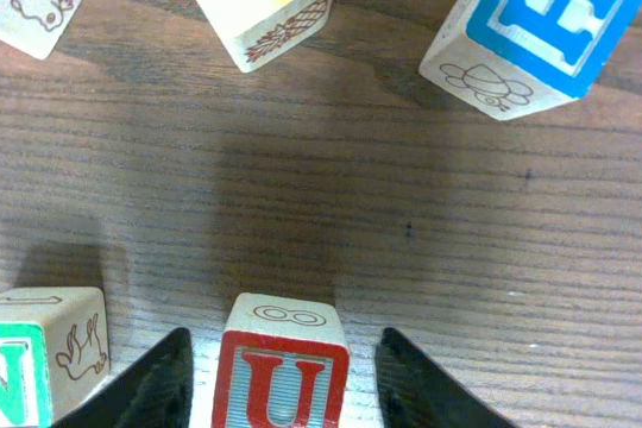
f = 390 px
Would lining up on the block at pixel column 14, row 351 mean heading right?

no

gripper to the cube at pixel column 520, row 51 move?? left right up down fwd back
Tell me briefly.

It's 5.2 centimeters right, 6.7 centimeters up and 1.9 centimeters forward.

What's the camera's distance to the block at pixel column 14, row 351? Tell me briefly.

Estimated at 8.9 centimeters.

